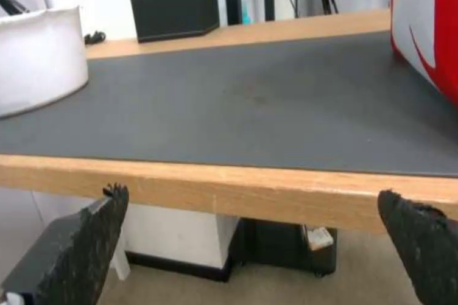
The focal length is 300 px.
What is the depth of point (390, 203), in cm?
11.9
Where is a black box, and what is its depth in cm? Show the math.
Position in the image: (182, 10)
Opposite edges: (134, 18), (216, 4)
Span in the image = sqrt((216 - 134)^2 + (18 - 4)^2) = 83 px
True span ≈ 22.2 cm
Depth = focal length * true span / span in the image = 300 * 22.2 / 83 = 80.2 cm
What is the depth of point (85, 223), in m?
0.092
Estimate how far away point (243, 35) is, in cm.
65.6
